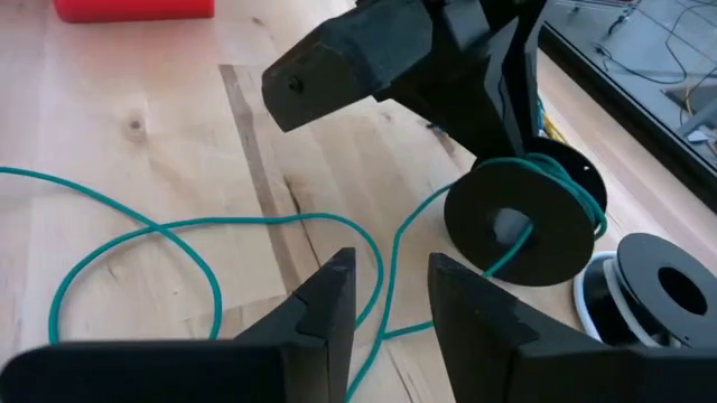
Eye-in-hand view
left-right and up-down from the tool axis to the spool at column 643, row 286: 12.6 cm right, 4.3 cm down
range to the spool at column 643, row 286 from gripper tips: 14.4 cm
